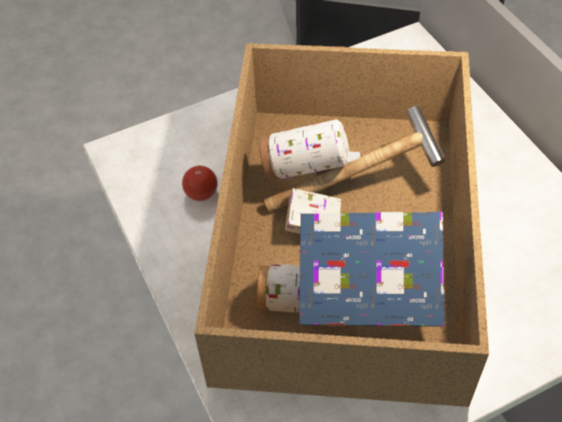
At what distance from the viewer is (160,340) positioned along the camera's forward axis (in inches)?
91.28

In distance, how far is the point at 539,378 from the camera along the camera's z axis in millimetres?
1230

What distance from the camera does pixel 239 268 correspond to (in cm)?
136.5

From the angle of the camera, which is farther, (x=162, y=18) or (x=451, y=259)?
(x=162, y=18)

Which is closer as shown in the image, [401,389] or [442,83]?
[401,389]

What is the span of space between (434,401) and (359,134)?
55.7 centimetres

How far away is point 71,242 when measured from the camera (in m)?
2.542

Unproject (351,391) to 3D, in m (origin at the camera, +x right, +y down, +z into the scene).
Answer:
(0.106, 0.270, 1.201)

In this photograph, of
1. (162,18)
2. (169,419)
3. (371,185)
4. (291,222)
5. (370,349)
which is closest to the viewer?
(370,349)

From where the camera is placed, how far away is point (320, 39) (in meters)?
3.076

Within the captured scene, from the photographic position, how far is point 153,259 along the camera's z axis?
54.53 inches

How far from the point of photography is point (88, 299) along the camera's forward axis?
241.1 cm

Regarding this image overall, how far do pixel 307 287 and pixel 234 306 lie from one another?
0.173 m

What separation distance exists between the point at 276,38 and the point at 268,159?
182.8 cm

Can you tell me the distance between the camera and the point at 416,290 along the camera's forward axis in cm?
117.6

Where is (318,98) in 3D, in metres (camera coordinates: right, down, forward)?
(0.072, -0.216, 1.543)

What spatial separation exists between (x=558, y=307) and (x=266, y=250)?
0.493m
